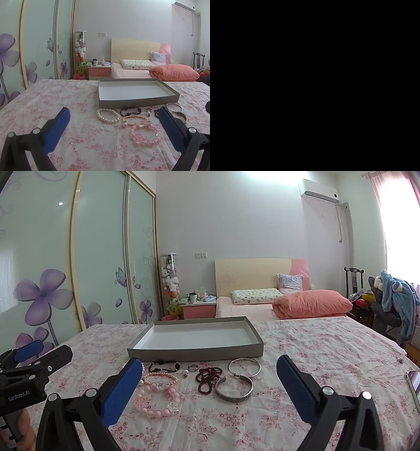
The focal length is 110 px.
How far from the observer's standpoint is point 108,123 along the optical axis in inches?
11.38

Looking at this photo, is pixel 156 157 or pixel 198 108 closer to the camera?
pixel 156 157

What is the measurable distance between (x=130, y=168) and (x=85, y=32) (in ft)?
7.533

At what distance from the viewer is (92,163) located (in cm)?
17.2

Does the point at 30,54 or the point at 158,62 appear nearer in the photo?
the point at 30,54

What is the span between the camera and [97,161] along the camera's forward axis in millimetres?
178

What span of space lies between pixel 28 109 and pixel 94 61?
1.941 m

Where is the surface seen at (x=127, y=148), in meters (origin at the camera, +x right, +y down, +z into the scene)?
(0.046, 0.142, 0.208)

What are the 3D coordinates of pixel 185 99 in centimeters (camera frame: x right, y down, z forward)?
(36.3, 7.1, 38.0)

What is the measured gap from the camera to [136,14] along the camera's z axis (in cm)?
198.6

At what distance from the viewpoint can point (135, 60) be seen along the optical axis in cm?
226.6

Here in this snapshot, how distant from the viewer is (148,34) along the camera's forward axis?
216.4 centimetres

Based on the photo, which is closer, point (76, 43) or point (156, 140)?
point (156, 140)

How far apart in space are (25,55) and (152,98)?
1109mm

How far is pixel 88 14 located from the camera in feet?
6.522

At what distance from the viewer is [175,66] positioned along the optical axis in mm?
1311

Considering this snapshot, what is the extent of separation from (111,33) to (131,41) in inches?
19.95

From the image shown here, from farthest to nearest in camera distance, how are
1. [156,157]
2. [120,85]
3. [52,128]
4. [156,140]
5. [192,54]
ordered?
[192,54], [120,85], [156,140], [156,157], [52,128]

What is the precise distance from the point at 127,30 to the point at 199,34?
230.0 cm

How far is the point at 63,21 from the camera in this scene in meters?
1.552

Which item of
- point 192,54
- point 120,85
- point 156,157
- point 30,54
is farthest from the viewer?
point 192,54

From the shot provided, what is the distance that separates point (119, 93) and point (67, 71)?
72.00 inches

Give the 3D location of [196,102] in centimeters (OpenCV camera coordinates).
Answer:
(40.5, 8.5, 34.5)
